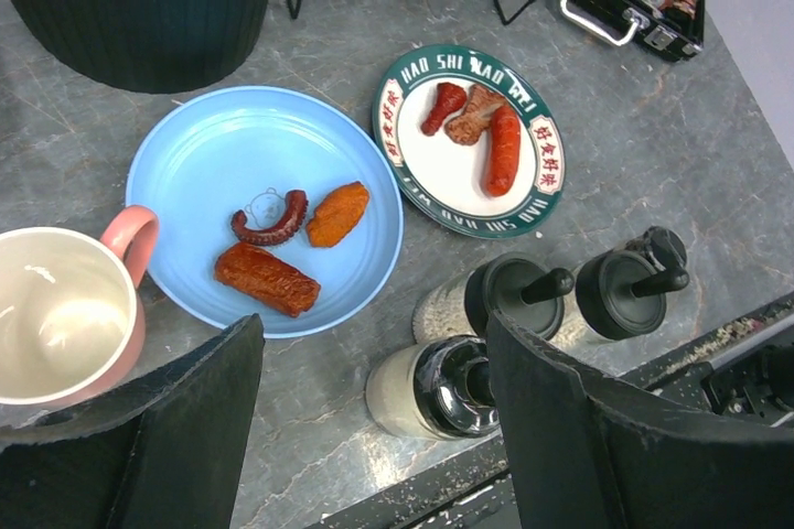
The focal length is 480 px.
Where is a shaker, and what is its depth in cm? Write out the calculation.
Position in the image: (430, 399)
Endpoints: (420, 344), (437, 439)
Size in pixels = sqrt((437 - 420)^2 + (439 - 344)^2) = 97 px
Physical size: about 5.6 cm
Depth = focal length * physical size / size in pixels = 480 * 5.6 / 97 = 27.7 cm
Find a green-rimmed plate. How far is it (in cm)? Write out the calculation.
Position in the image: (437, 165)
Endpoints: (392, 65), (545, 217)
Size in pixels = sqrt((545 - 392)^2 + (217 - 65)^2) = 216 px
Physical size: about 19.8 cm
Depth = focal length * physical size / size in pixels = 480 * 19.8 / 216 = 44.0 cm
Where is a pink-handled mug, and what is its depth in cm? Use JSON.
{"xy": [34, 325], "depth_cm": 28.1}
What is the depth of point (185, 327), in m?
0.33
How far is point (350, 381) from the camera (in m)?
0.36
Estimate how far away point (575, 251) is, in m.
0.47
